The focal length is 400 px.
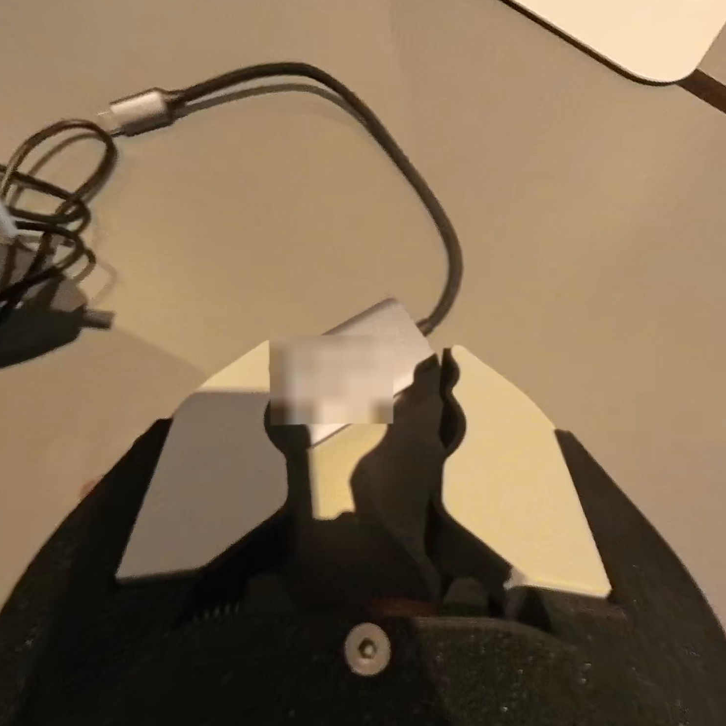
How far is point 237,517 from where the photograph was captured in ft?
0.222

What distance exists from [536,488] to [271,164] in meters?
0.172

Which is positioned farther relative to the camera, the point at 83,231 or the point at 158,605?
the point at 83,231

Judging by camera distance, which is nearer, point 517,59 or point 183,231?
point 183,231

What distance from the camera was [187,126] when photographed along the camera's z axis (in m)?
0.182

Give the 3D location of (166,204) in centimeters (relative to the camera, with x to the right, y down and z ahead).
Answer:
(-8.3, -6.7, 17.0)

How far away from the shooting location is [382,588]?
0.442 feet

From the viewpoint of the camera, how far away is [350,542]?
0.138 metres

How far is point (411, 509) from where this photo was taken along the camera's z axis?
0.143m

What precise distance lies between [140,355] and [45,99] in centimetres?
13.0

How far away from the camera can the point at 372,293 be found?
16.7 centimetres

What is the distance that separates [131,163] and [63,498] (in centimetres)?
13.8

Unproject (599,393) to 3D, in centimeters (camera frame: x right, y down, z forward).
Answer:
(9.8, 1.3, 16.3)

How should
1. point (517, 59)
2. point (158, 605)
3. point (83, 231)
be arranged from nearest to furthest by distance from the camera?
point (158, 605), point (83, 231), point (517, 59)

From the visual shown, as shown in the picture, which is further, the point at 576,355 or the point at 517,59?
the point at 517,59

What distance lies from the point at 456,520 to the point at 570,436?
0.120ft

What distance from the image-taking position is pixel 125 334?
15.2 centimetres

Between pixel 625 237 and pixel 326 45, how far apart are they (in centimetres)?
17.4

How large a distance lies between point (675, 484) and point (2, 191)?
29.0 cm

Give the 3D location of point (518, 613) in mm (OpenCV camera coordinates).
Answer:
(25, 41, 63)

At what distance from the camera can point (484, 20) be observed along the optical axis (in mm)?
219

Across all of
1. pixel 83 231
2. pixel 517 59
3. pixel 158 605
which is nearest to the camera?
pixel 158 605

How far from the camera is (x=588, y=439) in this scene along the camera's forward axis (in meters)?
0.157
